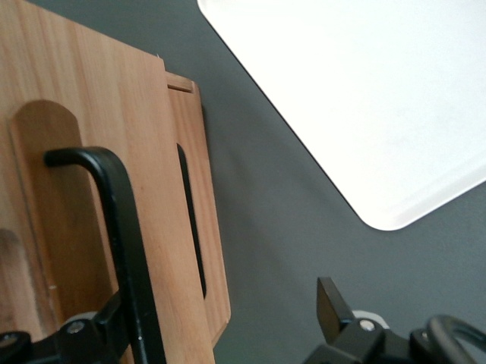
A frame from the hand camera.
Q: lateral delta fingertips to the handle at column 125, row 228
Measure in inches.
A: Close to 1.6 in to the left.
